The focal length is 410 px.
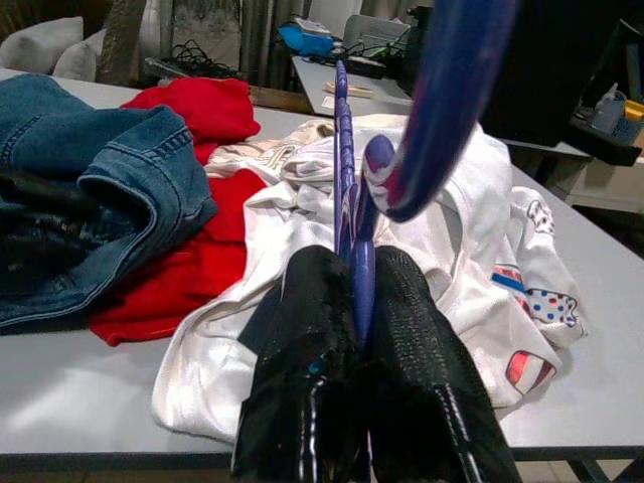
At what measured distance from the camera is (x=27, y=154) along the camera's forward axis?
31.7cm

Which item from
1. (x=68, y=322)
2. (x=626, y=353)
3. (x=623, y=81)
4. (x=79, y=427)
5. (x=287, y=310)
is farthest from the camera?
(x=623, y=81)

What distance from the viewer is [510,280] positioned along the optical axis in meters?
0.309

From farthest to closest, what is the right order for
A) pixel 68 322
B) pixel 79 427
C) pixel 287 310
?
pixel 68 322 → pixel 79 427 → pixel 287 310

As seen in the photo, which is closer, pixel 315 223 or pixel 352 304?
pixel 352 304

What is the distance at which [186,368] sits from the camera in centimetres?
22.7

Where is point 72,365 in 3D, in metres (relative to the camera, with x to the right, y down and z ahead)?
(-0.147, 0.075, 0.240)

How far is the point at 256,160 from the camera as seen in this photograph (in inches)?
14.87

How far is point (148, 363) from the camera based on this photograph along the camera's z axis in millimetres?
251

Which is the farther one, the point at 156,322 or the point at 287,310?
the point at 156,322

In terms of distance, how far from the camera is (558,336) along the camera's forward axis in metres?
0.299

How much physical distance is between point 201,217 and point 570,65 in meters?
0.958

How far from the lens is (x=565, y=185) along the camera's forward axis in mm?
1065

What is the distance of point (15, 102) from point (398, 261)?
38.5 centimetres

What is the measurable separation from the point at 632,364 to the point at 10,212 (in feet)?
1.585

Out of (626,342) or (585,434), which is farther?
(626,342)

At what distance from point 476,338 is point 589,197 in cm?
103.2

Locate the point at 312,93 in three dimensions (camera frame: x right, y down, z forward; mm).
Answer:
(-23, -359, 1001)

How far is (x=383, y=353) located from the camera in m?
0.062

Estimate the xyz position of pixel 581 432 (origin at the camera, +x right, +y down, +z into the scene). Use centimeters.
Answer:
(18.0, 13.4, 28.1)

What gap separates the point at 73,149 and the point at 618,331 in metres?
0.518

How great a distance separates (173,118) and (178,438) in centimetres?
20.5

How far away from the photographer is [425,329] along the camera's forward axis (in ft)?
0.209
